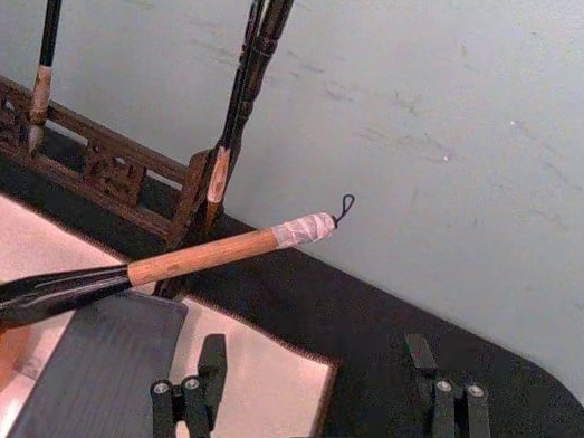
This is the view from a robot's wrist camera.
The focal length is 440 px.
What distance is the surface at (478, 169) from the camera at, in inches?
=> The camera is 15.9 inches from the surface at (478, 169).
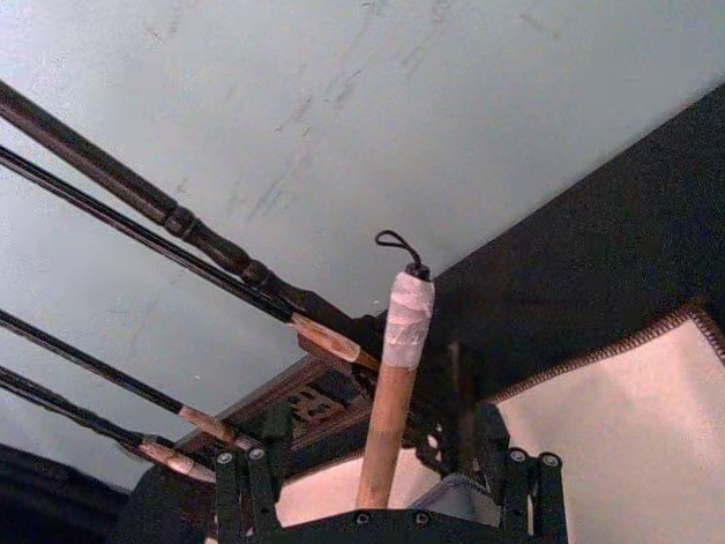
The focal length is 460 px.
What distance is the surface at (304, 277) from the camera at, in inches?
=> The camera is 17.4 inches from the surface at (304, 277).
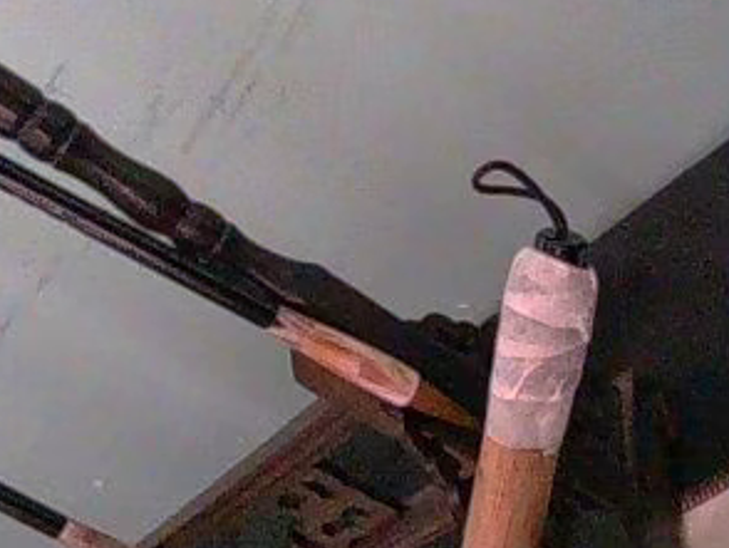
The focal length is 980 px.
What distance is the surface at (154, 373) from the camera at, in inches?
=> The camera is 21.3 inches from the surface at (154, 373).
